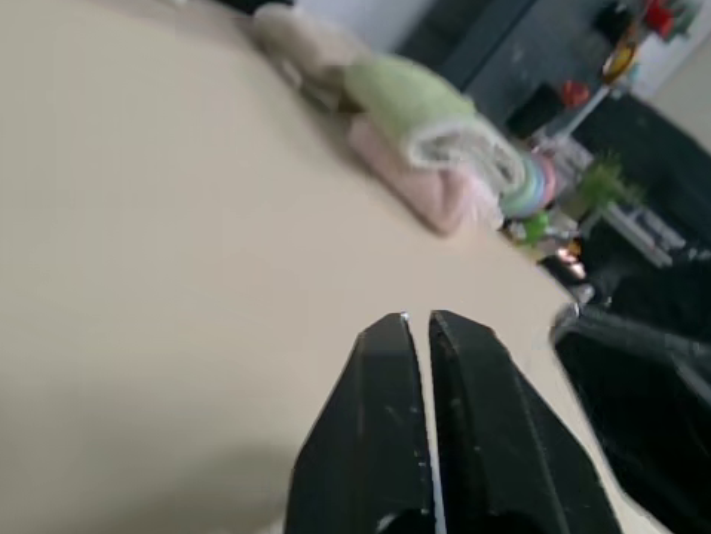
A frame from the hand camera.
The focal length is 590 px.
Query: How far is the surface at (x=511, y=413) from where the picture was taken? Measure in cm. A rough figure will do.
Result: 7cm
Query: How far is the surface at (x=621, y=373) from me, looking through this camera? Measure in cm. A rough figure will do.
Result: 10cm
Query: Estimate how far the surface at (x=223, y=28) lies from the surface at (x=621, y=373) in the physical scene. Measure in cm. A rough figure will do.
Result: 53cm
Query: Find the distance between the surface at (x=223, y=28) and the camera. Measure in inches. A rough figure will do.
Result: 21in
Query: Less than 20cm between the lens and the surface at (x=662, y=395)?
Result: yes
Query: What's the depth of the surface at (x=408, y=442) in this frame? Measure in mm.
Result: 63mm
